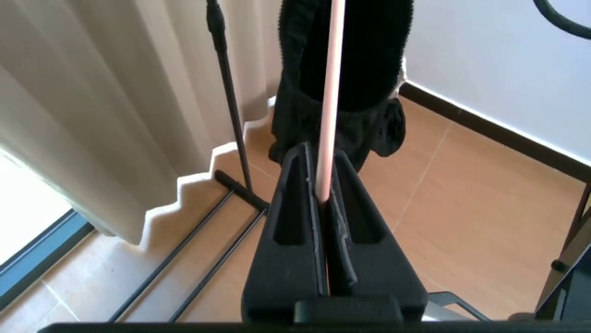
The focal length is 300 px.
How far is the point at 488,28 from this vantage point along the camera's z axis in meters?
1.197

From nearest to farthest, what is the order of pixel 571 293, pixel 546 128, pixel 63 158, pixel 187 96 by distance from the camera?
pixel 571 293 < pixel 63 158 < pixel 187 96 < pixel 546 128

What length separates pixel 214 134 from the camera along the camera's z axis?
1.166m

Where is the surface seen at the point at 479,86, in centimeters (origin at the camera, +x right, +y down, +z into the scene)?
(86.0, -37.2, 137.0)

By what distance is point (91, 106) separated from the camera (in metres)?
0.748

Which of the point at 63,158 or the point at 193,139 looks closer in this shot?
the point at 63,158

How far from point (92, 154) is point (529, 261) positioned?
5.021 ft

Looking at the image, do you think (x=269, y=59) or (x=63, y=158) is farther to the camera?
(x=269, y=59)

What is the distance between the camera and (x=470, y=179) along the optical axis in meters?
1.341

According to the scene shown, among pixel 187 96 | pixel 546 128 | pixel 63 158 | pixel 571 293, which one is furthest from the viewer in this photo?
pixel 546 128

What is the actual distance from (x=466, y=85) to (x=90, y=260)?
180.4 cm

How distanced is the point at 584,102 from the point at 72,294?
6.753 ft

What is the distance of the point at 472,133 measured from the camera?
4.925ft

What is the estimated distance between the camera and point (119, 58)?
73.2 centimetres

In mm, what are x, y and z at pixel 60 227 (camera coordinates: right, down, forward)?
(-906, 233, 1148)

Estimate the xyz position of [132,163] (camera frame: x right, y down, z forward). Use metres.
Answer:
(-0.511, -0.012, 0.943)

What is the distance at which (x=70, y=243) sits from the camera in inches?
45.33

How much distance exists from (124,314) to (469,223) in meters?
1.368

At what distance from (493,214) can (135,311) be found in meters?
1.453

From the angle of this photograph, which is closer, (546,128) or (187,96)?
(187,96)

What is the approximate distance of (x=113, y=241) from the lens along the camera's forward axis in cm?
120.8

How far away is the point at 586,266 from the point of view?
0.896 ft

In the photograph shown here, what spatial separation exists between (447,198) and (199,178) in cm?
109.5
